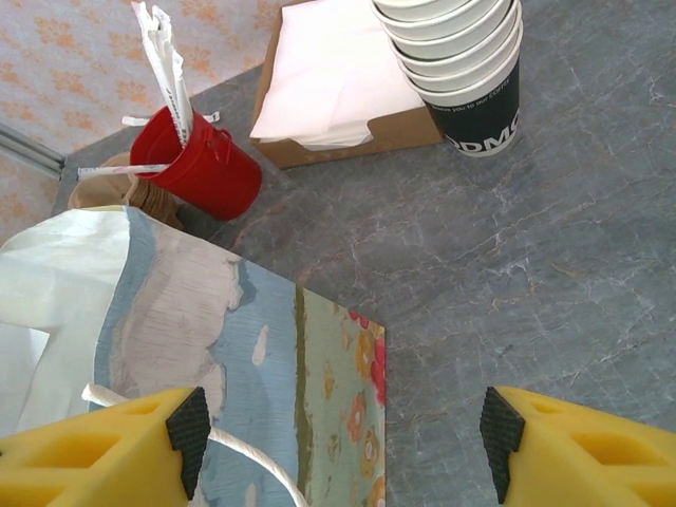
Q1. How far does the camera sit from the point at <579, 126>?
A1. 355 millimetres

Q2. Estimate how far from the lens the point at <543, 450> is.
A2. 66 millimetres

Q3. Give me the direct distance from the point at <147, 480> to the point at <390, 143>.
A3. 395 millimetres

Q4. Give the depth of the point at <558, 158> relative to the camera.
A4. 354 millimetres

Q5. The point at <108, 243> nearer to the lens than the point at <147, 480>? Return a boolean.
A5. False

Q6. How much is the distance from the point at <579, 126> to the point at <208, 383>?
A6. 359 millimetres

